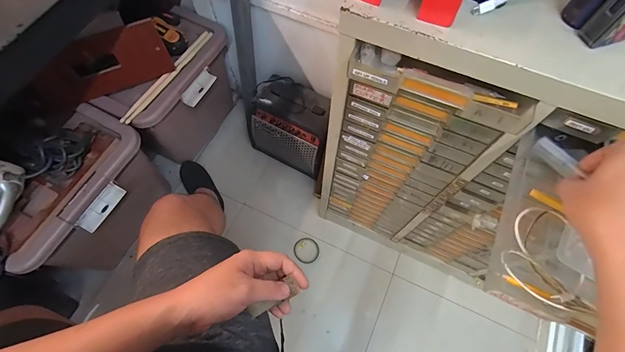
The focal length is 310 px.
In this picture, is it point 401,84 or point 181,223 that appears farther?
point 181,223

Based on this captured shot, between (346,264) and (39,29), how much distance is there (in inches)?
38.86

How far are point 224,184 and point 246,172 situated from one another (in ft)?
0.316

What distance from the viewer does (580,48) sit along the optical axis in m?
0.359

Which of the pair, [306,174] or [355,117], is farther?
[306,174]

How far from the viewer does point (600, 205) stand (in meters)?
0.293

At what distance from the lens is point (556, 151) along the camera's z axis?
1.292 feet

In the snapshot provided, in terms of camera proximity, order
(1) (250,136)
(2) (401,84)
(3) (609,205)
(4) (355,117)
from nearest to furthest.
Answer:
(3) (609,205) < (2) (401,84) < (4) (355,117) < (1) (250,136)

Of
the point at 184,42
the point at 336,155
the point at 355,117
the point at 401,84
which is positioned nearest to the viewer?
the point at 401,84

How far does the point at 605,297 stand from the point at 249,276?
0.349m

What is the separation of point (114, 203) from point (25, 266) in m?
0.225

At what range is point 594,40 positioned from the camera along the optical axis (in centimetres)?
34.3

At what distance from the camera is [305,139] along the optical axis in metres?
1.060

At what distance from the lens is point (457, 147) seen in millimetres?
505

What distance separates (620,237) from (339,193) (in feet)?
2.194

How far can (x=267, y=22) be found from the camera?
0.954m

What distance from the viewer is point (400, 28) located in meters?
0.369

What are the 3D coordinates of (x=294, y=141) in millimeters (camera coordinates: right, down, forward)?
(-65, -122, 1113)

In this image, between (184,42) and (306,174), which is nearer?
(184,42)

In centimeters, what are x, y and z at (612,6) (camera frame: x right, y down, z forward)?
(30.5, -17.2, 31.9)

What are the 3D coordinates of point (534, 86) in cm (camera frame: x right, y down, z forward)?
(25.0, -10.1, 35.5)

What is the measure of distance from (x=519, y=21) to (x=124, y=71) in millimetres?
933

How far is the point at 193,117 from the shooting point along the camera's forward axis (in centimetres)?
109.4
